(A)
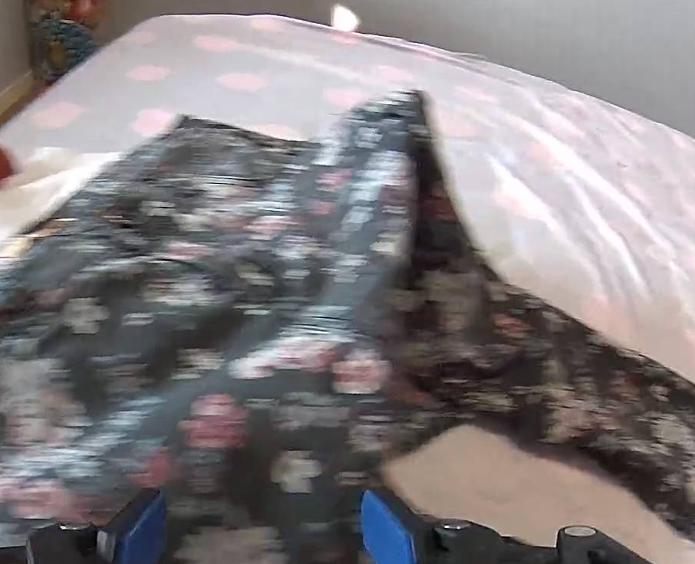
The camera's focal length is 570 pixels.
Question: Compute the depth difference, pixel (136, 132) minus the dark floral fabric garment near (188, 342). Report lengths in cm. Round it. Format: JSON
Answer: {"value_cm": 38}

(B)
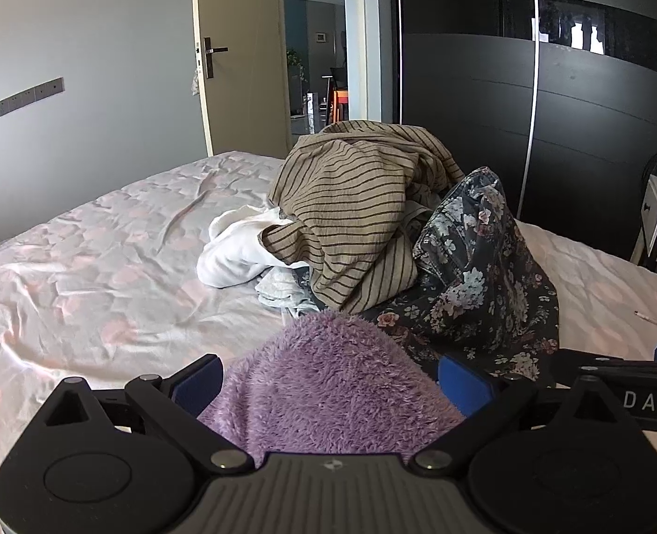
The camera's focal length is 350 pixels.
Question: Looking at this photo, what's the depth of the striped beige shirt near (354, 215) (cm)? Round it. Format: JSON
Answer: {"value_cm": 39}

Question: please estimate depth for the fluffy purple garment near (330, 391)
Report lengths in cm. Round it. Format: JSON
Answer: {"value_cm": 20}

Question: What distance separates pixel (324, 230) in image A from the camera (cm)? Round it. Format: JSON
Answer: {"value_cm": 39}

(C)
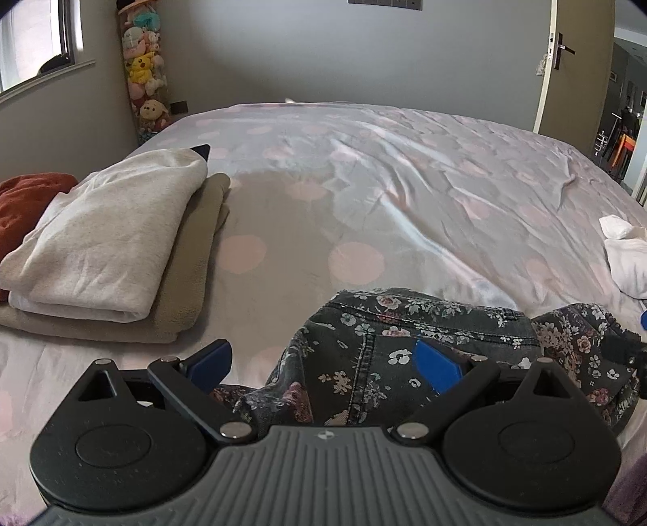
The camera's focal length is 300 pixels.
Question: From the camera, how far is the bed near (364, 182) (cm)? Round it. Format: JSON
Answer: {"value_cm": 52}

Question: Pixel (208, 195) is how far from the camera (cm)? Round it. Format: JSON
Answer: {"value_cm": 40}

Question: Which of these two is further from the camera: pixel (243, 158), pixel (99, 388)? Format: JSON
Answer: {"value": "pixel (243, 158)"}

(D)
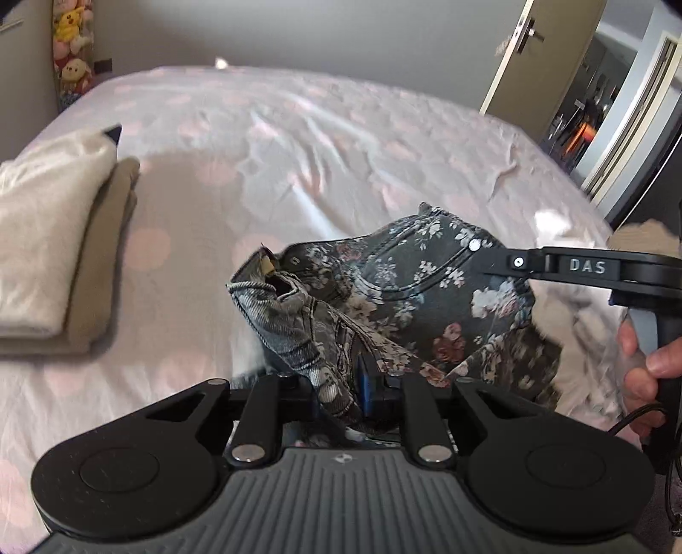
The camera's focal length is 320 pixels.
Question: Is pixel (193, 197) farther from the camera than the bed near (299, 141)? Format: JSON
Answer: {"value": false}

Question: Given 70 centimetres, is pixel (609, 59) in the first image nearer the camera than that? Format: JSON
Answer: {"value": false}

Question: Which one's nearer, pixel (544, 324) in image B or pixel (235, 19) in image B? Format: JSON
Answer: {"value": "pixel (544, 324) in image B"}

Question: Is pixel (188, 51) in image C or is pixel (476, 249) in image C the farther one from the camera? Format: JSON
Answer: {"value": "pixel (188, 51) in image C"}

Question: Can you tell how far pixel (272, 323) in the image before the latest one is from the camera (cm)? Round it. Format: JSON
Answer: {"value_cm": 31}

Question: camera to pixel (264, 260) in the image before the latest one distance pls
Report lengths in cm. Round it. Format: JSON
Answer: {"value_cm": 37}

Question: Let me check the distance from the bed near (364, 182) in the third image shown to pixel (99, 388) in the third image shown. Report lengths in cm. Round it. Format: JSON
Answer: {"value_cm": 51}

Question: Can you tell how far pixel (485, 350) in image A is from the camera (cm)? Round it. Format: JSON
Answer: {"value_cm": 47}

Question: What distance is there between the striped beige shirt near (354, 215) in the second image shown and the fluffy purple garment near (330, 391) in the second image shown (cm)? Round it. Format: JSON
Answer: {"value_cm": 23}

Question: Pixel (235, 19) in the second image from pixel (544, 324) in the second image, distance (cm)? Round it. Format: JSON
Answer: {"value_cm": 227}

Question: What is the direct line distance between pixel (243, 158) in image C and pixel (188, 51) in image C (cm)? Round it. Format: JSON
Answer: {"value_cm": 157}

